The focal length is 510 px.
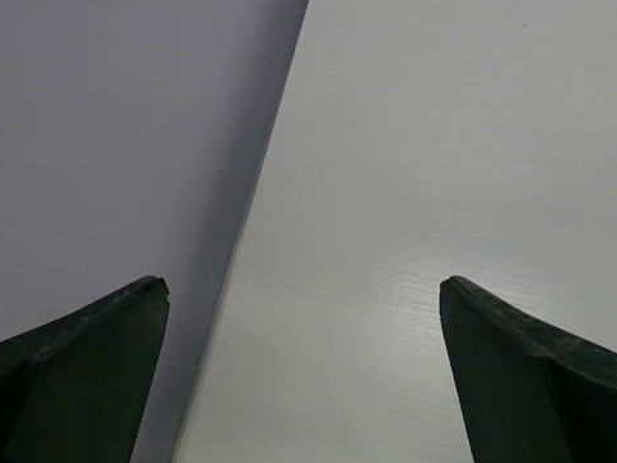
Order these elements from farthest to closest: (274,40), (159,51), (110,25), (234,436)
(274,40) > (234,436) > (159,51) > (110,25)

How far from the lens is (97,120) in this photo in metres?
0.298

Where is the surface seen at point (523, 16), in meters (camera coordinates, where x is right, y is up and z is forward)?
(0.161, 0.162, 0.372)

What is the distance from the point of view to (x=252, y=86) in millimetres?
429

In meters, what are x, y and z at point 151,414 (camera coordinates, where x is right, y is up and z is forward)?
(-0.121, -0.142, 0.394)

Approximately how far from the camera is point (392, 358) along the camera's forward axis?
342 millimetres

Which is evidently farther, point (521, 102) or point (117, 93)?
point (521, 102)

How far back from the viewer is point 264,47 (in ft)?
1.424

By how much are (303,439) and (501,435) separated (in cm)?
27.3

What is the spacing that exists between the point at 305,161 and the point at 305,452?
0.705 ft

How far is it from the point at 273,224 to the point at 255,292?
5.5cm

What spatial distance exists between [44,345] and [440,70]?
1.174 ft

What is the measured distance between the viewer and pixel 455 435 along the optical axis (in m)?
0.316

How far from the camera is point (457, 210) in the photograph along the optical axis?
13.90 inches

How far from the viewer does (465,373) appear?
12.3cm

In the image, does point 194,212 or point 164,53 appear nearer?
point 164,53

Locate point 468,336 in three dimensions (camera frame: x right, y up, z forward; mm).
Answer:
(38, -25, 120)

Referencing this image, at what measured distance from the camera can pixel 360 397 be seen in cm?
34.3

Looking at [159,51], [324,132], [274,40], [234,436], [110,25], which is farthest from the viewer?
[274,40]

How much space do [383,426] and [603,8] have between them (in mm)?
331

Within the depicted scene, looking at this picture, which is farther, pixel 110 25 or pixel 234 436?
pixel 234 436

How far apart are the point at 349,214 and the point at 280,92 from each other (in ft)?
0.445

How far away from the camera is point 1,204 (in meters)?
0.255
